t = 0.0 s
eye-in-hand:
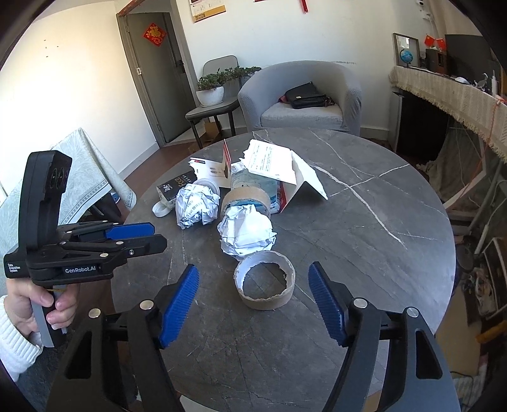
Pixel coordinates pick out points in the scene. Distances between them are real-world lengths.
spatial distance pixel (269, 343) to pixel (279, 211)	14.0 cm
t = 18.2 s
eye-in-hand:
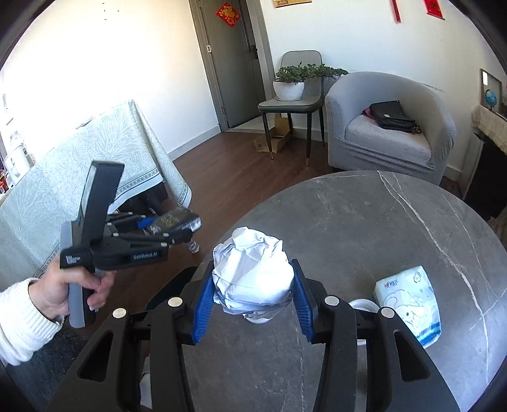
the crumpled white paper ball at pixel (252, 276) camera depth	9.8 cm
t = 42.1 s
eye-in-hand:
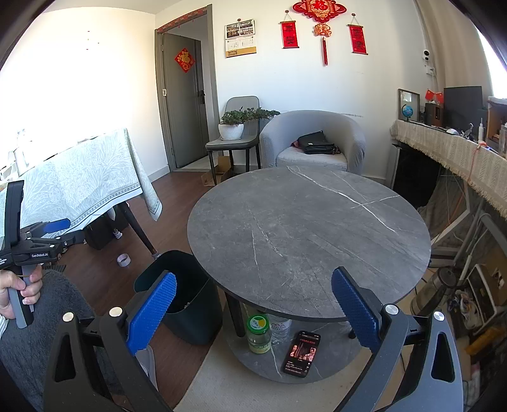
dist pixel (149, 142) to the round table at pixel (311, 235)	235.6 cm
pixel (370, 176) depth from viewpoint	157.9 cm
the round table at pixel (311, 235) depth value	28.5 cm
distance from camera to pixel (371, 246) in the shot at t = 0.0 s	16.1 cm
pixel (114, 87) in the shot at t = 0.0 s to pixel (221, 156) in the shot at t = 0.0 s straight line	216.4 cm
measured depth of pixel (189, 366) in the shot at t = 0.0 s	11.3 cm
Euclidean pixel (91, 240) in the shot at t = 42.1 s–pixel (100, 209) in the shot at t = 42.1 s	77.1 cm
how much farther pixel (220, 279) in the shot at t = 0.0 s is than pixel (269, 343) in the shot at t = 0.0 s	5.1 cm
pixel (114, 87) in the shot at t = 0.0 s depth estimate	135.7 cm
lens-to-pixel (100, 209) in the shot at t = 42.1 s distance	55.7 cm
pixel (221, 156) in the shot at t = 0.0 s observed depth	36.0 cm
